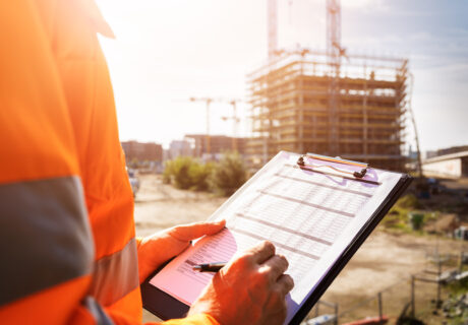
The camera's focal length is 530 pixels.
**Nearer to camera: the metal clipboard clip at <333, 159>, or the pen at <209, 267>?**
The pen

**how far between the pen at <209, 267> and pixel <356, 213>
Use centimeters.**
Around 25.8 centimetres

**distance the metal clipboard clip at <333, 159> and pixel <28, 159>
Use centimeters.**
Around 60.1 centimetres

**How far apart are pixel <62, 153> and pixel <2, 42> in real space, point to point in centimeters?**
Around 11.7 centimetres

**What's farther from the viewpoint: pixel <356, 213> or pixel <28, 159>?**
Pixel <356, 213>

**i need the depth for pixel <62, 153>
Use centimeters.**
Around 50.6 centimetres

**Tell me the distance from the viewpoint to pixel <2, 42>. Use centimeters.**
Around 49.2 centimetres

